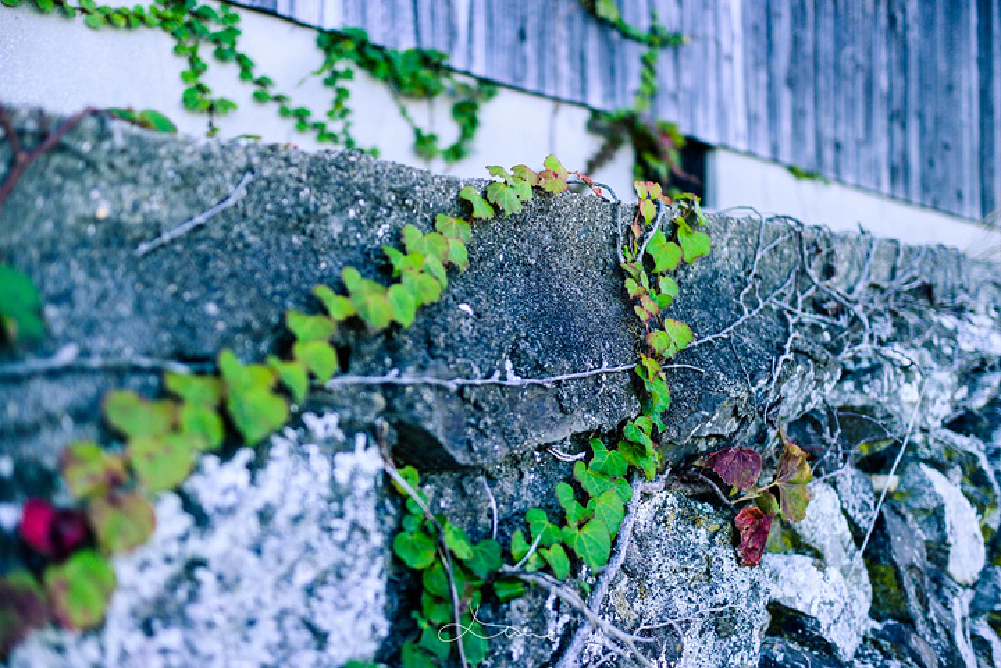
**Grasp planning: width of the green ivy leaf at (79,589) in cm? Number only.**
4.3

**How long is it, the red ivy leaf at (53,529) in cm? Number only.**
3.8

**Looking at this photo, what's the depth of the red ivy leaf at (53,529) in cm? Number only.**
46.8

